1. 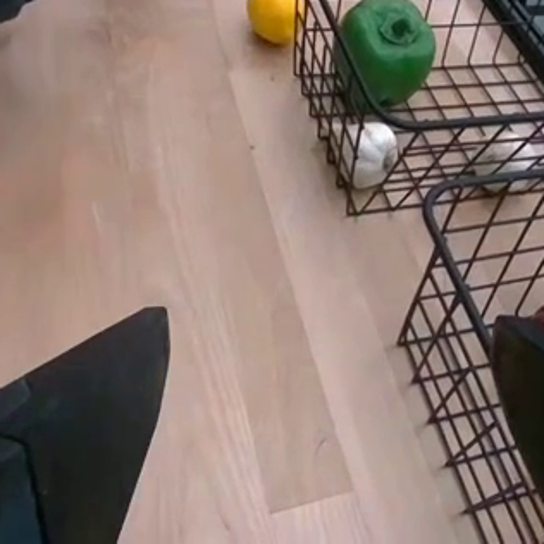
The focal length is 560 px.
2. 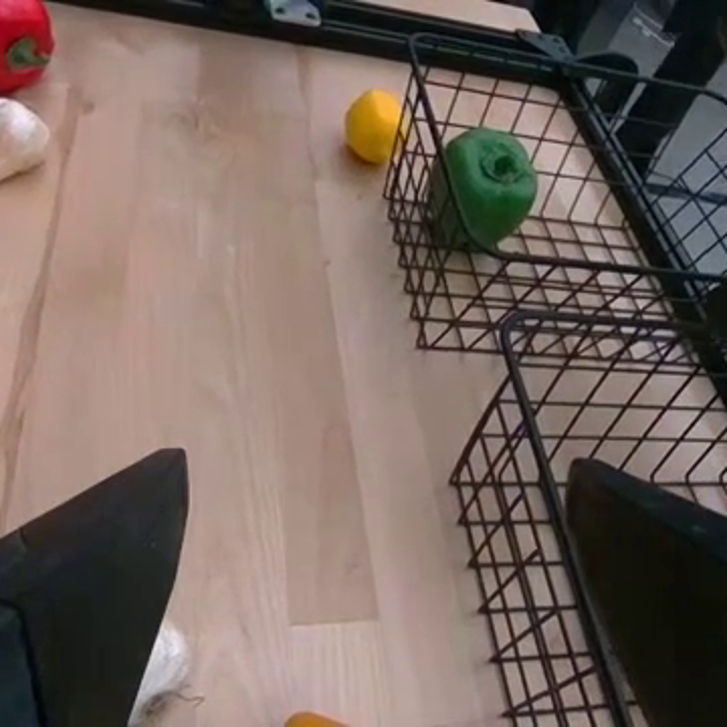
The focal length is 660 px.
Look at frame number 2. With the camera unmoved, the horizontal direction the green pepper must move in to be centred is left.
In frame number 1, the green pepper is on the right.
